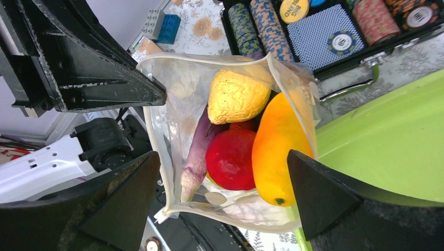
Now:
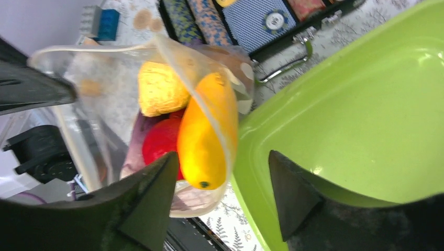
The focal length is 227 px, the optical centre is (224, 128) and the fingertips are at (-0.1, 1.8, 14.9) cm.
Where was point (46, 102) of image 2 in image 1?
[141, 102]
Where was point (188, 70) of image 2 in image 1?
[288, 88]
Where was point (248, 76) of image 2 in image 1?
[315, 95]
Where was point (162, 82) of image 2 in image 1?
[237, 93]
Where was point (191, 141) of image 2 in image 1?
[271, 157]
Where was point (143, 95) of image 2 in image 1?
[216, 103]
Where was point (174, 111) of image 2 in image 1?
[239, 122]
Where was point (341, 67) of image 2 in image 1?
[414, 97]
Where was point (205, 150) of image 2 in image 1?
[285, 168]
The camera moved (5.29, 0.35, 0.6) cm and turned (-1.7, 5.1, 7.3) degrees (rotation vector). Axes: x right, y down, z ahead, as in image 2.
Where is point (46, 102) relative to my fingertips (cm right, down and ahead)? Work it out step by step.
Match in image 1: (141, 102)
Lens distortion: small
Corrected for the turn = (141, 102) rotated by (1.7, -5.1, -7.3) degrees = (114, 107)
Disparity in x = 114 - 46 = 68 px
Pixels from centre = 114 - 224 = -110 px
Depth = (focal length * move right - pixels from centre * move ahead) / disparity = (227 * 5.29 - (-110) * 0.6) / 68 = (1200.83 - (-66)) / 68 = 1266.83 / 68 = 18.6 cm
Right of the camera = (x - centre x) * depth / focal length = (46 - 224) * 18.6 / 227 = -14.6 cm
Down from the camera = (y - centre y) * depth / focal length = (102 - 128) * 18.6 / 227 = -2.1 cm
Offset = (right, down, depth) - fingertips = (-14.6, -2.1, 18.6) - (-0.1, 1.8, 14.9) = (-14.5, -3.9, 3.7) cm
Would the fingertips close on that exact spot? no
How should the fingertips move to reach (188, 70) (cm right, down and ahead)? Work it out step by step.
Match in image 1: (288, 88)
Lens distortion: small
Corrected for the turn = (288, 88) rotated by (1.7, -5.1, -7.3) degrees = (261, 75)
Disparity in x = 261 - 188 = 73 px
Pixels from centre = 261 - 224 = 37 px
Depth = (focal length * move right - pixels from centre * move ahead) / disparity = (227 * 5.29 - 37 * 0.6) / 73 = (1200.83 - 22.2) / 73 = 1178.63 / 73 = 16.1 cm
Right of the camera = (x - centre x) * depth / focal length = (188 - 224) * 16.1 / 227 = -2.6 cm
Down from the camera = (y - centre y) * depth / focal length = (70 - 128) * 16.1 / 227 = -4.1 cm
Offset = (right, down, depth) - fingertips = (-2.6, -4.1, 16.1) - (-0.1, 1.8, 14.9) = (-2.5, -5.9, 1.2) cm
Would the fingertips close on that exact spot? no
